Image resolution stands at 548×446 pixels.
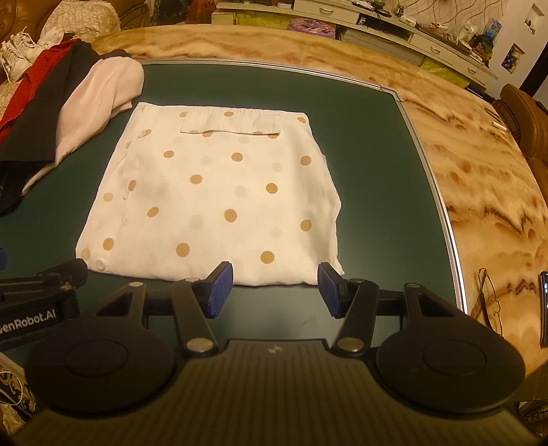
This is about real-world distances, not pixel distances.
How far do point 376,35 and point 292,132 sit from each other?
1.88 metres

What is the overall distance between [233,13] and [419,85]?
1.68 meters

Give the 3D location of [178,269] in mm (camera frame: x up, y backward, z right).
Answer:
(-42, -219, -90)

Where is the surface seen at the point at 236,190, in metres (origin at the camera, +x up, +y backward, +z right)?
(0.033, -0.255, -0.041)

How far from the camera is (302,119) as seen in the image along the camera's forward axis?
0.31m

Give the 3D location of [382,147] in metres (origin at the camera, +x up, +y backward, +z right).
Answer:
(0.112, -0.345, 0.156)

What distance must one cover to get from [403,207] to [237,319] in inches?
9.45

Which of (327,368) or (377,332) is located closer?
(327,368)

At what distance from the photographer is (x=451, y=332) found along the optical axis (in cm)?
5.5

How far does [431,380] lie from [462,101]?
80.8 cm

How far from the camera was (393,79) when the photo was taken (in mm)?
485

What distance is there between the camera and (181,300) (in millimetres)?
81

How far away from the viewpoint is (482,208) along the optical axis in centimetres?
34.4

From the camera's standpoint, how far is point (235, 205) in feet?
0.81

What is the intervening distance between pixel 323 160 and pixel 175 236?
0.19 meters

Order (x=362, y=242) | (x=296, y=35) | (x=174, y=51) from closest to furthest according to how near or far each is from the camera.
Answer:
1. (x=362, y=242)
2. (x=174, y=51)
3. (x=296, y=35)

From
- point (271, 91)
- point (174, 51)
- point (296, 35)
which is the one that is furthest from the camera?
point (296, 35)

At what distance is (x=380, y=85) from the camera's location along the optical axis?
1.411 ft

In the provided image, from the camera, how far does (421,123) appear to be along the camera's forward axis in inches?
16.38

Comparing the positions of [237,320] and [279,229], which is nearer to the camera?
[237,320]

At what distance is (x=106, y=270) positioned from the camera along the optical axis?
0.680 ft

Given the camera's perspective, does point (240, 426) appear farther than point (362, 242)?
No

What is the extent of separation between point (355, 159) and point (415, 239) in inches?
5.15
